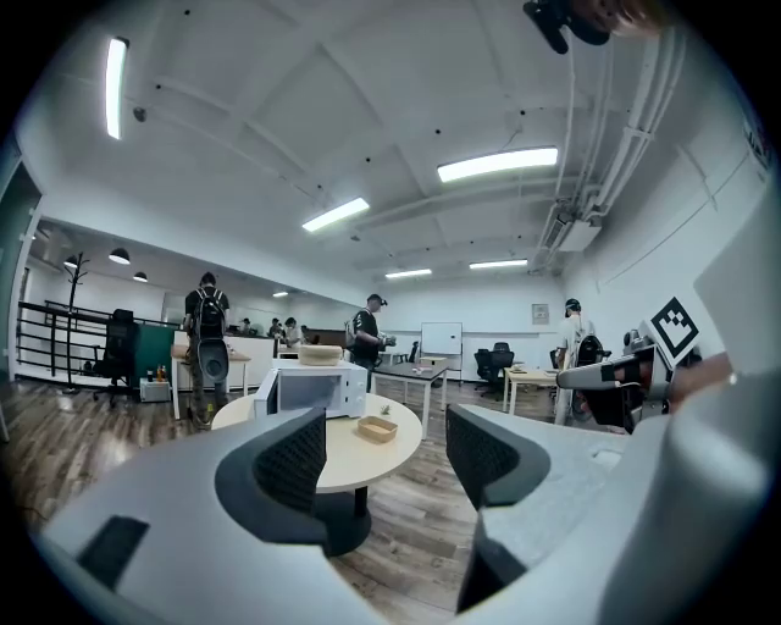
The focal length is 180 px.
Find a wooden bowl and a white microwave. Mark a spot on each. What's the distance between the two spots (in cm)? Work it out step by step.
Wooden bowl: pixel (320, 355), depth ≈ 85.9 cm
White microwave: pixel (310, 388), depth ≈ 81.7 cm
Gap in the image plane ≈ 16.2 cm
Depth gap = 85.9 − 81.7 = 4.2 cm
Distance = √(gap in the image plane² + depth gap²) = √(16.2² + 4.2²) = 16.7 cm
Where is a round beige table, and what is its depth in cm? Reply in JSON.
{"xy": [349, 455], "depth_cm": 55.1}
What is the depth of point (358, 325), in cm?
241.5
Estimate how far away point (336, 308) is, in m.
6.62
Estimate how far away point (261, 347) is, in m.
3.09
